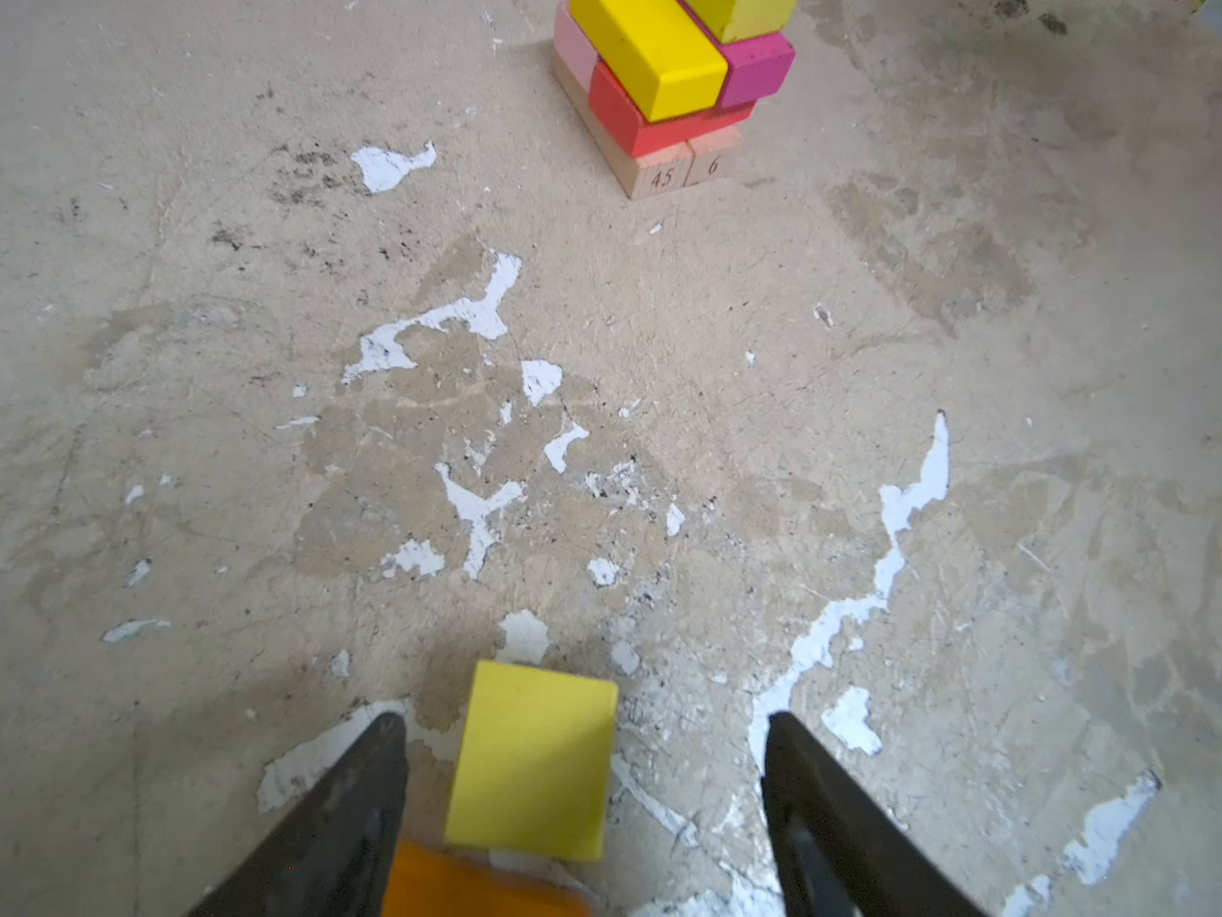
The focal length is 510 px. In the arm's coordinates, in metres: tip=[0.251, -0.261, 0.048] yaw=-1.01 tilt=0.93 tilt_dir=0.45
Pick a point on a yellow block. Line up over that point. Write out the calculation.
Yellow block: at (531, 762)
Going straight down, the gripper lands at: (576, 748)
Offset right in the image ≈ -0.008 m
Offset up in the image ≈ -0.002 m
Image right, in the arm's axes = (cos(yaw), sin(yaw)) = (cos(-1.01), sin(-1.01)) = (0.532, -0.847)
Image up, in the arm's axes = (-sin(yaw), cos(yaw)) = (0.847, 0.532)
Move = offset right × image right + offset up × image up = -0.008 × (0.532, -0.847) + (-0.002) × (0.847, 0.532) = (-0.006, 0.006) m
New position = tip + move = (0.251, -0.261) + (-0.006, 0.006) = (0.245, -0.255) m
Length of the move = √((-0.006)² + 0.006²) = 0.008 m
Lined up before the move (within 0.02 m)? 0.008 < 0.02, so yes
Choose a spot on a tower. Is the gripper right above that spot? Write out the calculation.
Tower: at (666, 80)
Going straight down, the gripper lands at: (576, 748)
Offset right in the image ≈ 0.027 m
Offset up in the image ≈ 0.176 m
Image right, in the arm's axes = (cos(yaw), sin(yaw)) = (cos(-1.01), sin(-1.01)) = (0.532, -0.847)
Image up, in the arm's axes = (-sin(yaw), cos(yaw)) = (0.847, 0.532)
Move = offset right × image right + offset up × image up = 0.027 × (0.532, -0.847) + 0.176 × (0.847, 0.532) = (0.163, 0.071) m
New position = tip + move = (0.251, -0.261) + (0.163, 0.071) = (0.414, -0.190) m
Length of the move = √(0.163² + 0.071²) = 0.178 m
Lined up (within 0.02 m)? 0.178 ≥ 0.02, so no
